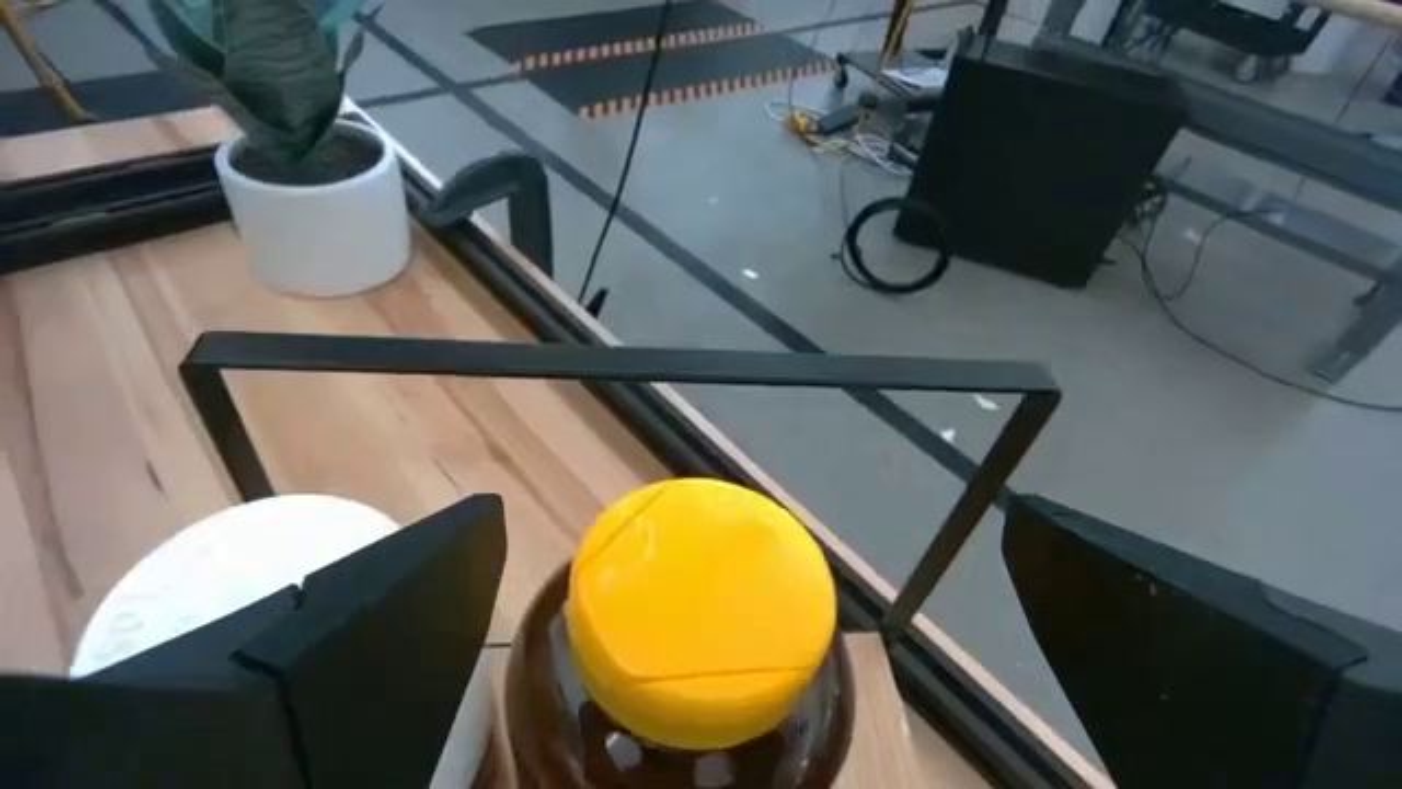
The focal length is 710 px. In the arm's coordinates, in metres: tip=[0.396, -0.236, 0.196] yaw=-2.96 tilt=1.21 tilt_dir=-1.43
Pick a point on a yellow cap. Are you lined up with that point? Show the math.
Yellow cap: pixel (702, 603)
Going straight down, the gripper lands at: (748, 584)
Gap right in the image ~ -0.008 m
Gap up in the image ~ -0.004 m
Image right, in the arm's axes = (cos(yaw), sin(yaw)) = (cos(-2.96), sin(-2.96)) = (-0.984, -0.181)
Image up, in the arm's axes = (-sin(yaw), cos(yaw)) = (0.181, -0.984)
Move = gap right * image right + gap up * image up = -0.008 * (-0.984, -0.181) + (-0.004) * (0.181, -0.984) = (0.007, 0.005) m
New position = tip + move = (0.396, -0.236) + (0.007, 0.005) = (0.403, -0.231) m
Distance to move = sqrt(0.007**2 + 0.005**2) = 0.009 m
Lined up (within 0.02 m)? 0.009 < 0.02, so yes
